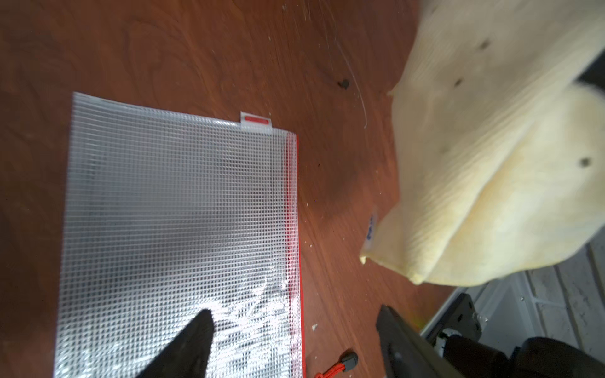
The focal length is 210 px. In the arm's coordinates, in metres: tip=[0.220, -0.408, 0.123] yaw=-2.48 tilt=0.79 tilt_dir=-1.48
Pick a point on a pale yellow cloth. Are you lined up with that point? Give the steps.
Pale yellow cloth: at (498, 130)
Going straight down, the gripper lands at: (242, 271)
Error right in the picture ≈ 0.060 m
Error up in the picture ≈ 0.070 m
Picture right, in the arm's axes = (cos(yaw), sin(yaw)) = (cos(-2.48), sin(-2.48)) = (-0.789, -0.614)
Picture up, in the arm's axes = (-sin(yaw), cos(yaw)) = (0.614, -0.789)
Move = error right × picture right + error up × picture up = 0.060 × (-0.789, -0.614) + 0.070 × (0.614, -0.789) = (-0.004, -0.092) m
New position = tip + move = (0.220, -0.408) + (-0.004, -0.092) = (0.216, -0.500) m
Length of the move = √((-0.004)² + (-0.092)²) = 0.092 m
Lined up (within 0.02 m)? 0.092 ≥ 0.02, so no
